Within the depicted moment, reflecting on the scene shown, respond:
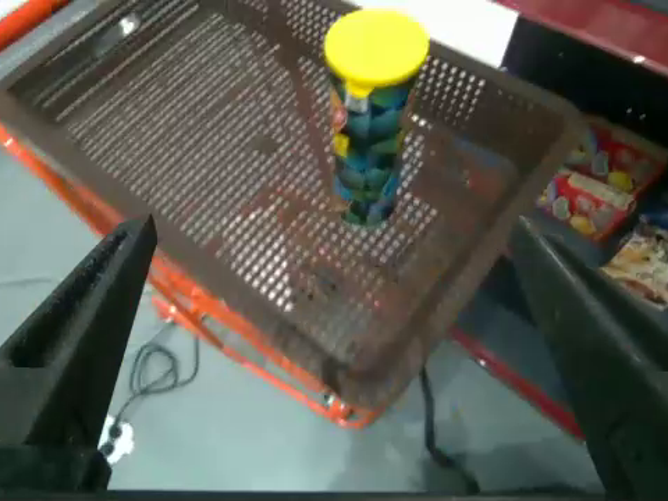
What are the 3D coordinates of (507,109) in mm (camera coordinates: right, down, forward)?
(179, -147, 502)

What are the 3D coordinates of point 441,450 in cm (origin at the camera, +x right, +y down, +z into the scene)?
(23.9, 44.8, 105.1)

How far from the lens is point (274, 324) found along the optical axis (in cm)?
38.3

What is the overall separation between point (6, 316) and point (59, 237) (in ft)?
0.86

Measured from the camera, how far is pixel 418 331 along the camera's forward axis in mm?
383

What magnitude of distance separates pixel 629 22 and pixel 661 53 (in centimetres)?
4.2

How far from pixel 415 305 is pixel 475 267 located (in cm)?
7.9

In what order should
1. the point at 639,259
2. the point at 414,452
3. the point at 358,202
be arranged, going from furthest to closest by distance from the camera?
1. the point at 414,452
2. the point at 639,259
3. the point at 358,202

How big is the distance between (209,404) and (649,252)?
2.997ft

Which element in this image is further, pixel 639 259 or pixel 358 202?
pixel 639 259

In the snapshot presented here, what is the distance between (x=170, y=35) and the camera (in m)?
0.59

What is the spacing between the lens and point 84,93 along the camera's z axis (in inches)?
21.93

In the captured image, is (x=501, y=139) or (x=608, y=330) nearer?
(x=608, y=330)

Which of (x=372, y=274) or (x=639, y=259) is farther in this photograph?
(x=639, y=259)

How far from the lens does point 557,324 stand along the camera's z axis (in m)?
0.11

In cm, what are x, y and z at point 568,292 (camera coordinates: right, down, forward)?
(5.2, 0.9, 10.7)

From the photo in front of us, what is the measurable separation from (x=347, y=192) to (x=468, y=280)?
147 mm

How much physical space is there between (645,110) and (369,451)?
0.83m

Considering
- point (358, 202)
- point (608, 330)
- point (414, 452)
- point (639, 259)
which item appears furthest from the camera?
point (414, 452)

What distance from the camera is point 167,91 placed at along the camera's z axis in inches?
22.01

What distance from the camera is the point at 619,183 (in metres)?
0.74

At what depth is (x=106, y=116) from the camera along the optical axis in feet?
1.77

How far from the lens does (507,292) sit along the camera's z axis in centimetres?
109.2
